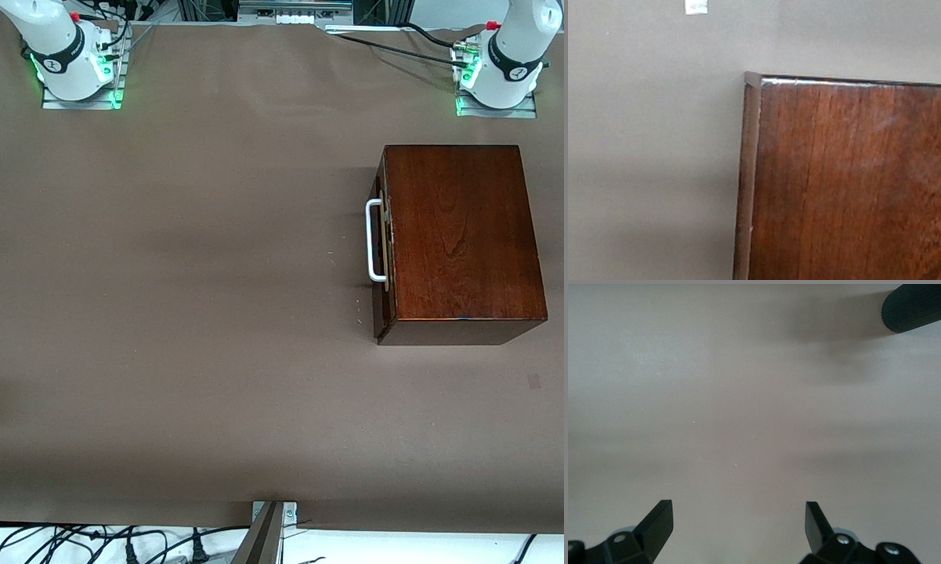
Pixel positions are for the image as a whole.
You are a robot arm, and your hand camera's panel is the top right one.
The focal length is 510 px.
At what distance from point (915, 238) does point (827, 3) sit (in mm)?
288

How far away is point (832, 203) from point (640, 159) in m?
0.267

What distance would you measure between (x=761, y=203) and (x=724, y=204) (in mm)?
217

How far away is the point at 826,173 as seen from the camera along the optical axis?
0.378 metres

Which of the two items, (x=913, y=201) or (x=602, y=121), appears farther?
(x=602, y=121)

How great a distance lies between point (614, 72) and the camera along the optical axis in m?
0.556

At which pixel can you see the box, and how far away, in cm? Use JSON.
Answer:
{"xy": [927, 252], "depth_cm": 39.3}

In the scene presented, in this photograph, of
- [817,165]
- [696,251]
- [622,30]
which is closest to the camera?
[817,165]

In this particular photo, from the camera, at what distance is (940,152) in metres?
0.384

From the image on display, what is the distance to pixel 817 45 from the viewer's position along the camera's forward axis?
57.4 cm

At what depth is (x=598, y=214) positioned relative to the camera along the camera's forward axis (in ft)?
1.890

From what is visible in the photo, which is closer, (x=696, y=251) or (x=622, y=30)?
(x=622, y=30)

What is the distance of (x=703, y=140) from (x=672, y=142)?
0.036 metres

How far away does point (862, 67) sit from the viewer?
58.2cm

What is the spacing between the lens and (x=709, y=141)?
0.576 m

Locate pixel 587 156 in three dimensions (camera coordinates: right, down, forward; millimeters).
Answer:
(-192, 20, 566)

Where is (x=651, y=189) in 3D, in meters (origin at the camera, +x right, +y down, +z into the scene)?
(-0.119, 0.057, 0.578)

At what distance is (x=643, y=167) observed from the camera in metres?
0.573
